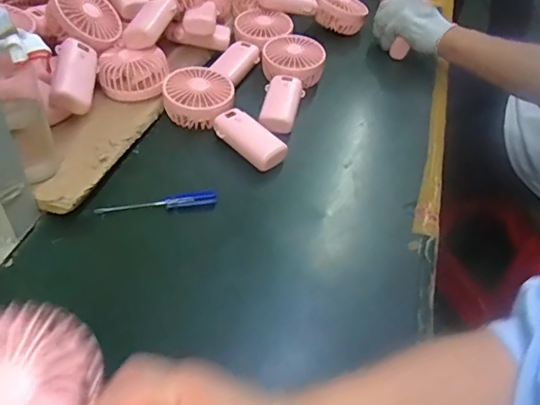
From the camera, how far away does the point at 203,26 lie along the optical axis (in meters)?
0.680

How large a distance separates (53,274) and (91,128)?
0.193 meters

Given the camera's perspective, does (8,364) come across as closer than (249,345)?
Yes

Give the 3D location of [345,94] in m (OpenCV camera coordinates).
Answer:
(0.109, -0.156, 0.729)

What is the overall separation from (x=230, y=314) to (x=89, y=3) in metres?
0.421

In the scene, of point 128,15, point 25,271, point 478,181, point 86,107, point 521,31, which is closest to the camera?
point 25,271

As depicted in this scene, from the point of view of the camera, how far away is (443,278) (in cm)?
115.6

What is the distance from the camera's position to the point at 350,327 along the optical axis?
0.470m

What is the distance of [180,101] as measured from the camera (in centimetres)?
60.5

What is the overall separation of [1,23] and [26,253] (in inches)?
8.21

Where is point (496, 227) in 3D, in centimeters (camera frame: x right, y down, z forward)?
(49.4, 5.4, 110.0)

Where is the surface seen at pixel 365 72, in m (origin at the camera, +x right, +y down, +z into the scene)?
(0.146, -0.198, 0.768)

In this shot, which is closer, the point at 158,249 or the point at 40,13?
the point at 158,249

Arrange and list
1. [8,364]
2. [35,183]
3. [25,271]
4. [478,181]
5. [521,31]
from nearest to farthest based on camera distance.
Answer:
[8,364], [25,271], [35,183], [478,181], [521,31]

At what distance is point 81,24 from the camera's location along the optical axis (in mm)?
610

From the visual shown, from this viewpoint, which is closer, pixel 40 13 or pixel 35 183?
pixel 35 183

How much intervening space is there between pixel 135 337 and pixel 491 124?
29.35 inches

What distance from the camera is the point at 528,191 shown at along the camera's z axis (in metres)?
0.924

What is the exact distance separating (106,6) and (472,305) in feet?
3.156

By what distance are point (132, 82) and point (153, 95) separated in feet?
0.095

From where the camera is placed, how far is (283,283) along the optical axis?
0.495 meters

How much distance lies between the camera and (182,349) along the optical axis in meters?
0.464

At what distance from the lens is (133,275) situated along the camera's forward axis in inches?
18.99
